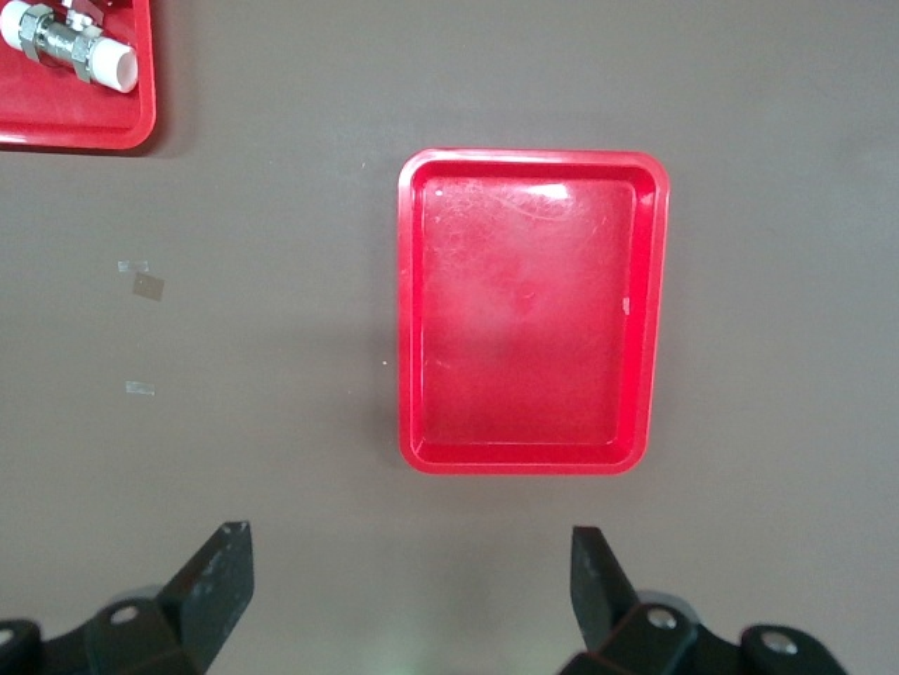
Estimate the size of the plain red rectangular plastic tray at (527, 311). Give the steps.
Physical size ≈ 33.2 cm
Opposite edges: (533, 151), (533, 474)
Size in the image = 474 - 151 = 323 px
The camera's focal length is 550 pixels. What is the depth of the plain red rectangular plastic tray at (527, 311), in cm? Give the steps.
Depth = focal length · physical size / size in the image = 550 · 33.2 / 323 = 56.5 cm
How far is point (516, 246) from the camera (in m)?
0.561
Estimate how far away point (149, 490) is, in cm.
61.0
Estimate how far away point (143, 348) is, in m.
0.579
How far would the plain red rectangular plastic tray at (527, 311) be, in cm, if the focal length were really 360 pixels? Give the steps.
Depth = focal length · physical size / size in the image = 360 · 33.2 / 323 = 37.0 cm
